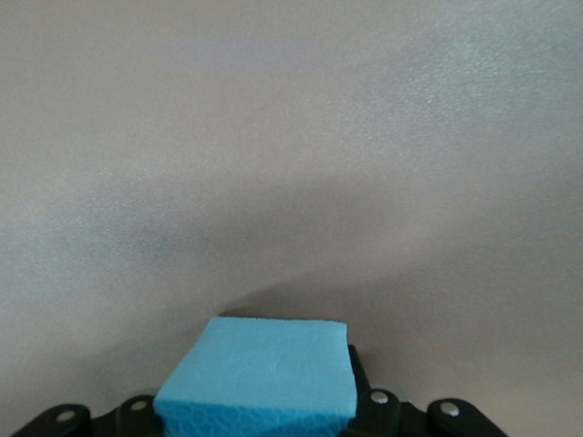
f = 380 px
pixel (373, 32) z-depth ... 0.14 metres
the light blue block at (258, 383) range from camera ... 0.11 metres
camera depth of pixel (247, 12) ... 0.14 metres
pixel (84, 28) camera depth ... 0.15 metres
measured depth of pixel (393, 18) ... 0.14 metres
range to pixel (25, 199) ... 0.16 metres
